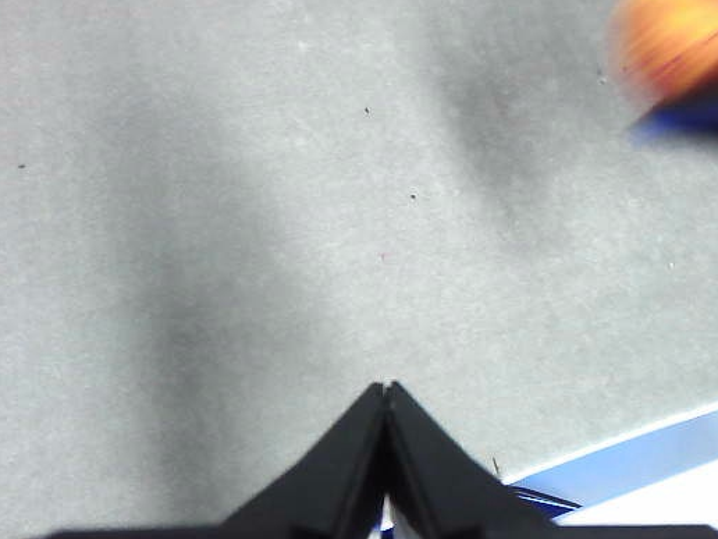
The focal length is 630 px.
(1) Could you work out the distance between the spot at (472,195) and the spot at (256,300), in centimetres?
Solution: approx. 16.1 centimetres
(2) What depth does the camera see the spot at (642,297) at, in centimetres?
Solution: approx. 41.4 centimetres
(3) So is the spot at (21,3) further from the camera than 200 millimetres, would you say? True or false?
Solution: true
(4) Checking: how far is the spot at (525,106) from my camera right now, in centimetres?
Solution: approx. 46.0 centimetres
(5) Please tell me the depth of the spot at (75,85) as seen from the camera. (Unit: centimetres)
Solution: approx. 40.9 centimetres
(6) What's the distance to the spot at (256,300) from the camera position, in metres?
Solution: approx. 0.372 metres
